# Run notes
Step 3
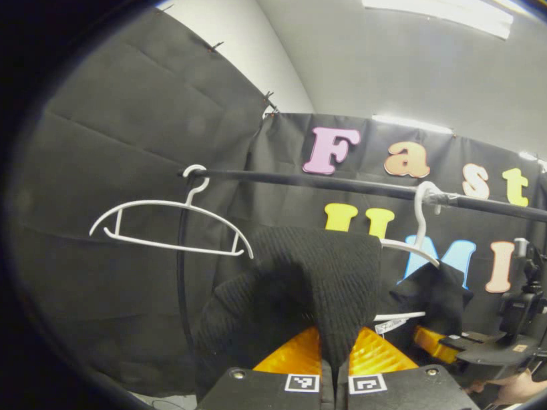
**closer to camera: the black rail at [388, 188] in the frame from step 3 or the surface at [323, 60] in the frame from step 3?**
the black rail at [388, 188] in the frame from step 3

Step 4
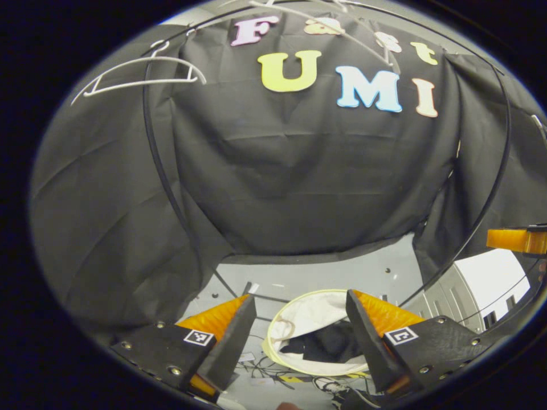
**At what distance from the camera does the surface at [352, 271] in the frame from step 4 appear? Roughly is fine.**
1.1 m

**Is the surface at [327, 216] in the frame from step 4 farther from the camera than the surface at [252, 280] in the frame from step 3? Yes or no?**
yes

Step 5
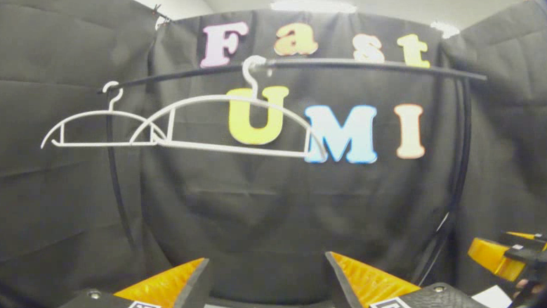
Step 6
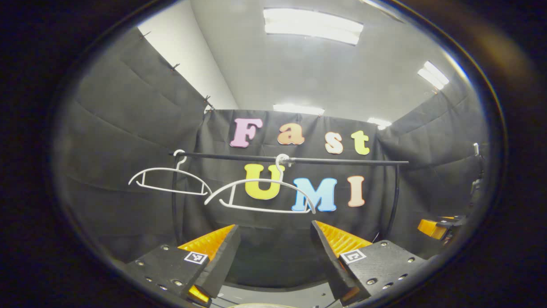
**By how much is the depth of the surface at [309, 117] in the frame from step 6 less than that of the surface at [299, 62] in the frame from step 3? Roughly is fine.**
0.6 m

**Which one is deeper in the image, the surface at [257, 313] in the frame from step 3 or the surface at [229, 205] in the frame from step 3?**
the surface at [229, 205] in the frame from step 3

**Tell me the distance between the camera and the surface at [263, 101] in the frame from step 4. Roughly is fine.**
0.8 m

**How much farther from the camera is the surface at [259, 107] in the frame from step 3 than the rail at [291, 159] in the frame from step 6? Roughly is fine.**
0.8 m

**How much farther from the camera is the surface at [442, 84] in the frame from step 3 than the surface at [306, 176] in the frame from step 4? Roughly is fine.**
0.5 m

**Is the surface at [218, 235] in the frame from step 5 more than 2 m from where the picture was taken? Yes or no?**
no

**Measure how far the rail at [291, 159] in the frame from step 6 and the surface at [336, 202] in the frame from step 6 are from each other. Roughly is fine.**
0.8 m

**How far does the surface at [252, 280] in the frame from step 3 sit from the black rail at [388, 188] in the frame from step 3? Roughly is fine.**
0.2 m

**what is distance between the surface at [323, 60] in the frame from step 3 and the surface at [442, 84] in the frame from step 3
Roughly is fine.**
1.3 m

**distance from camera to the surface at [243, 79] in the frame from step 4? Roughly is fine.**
0.7 m

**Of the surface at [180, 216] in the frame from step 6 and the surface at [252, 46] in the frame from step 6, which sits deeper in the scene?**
the surface at [252, 46] in the frame from step 6

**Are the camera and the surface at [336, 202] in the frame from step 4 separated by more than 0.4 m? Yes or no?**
yes

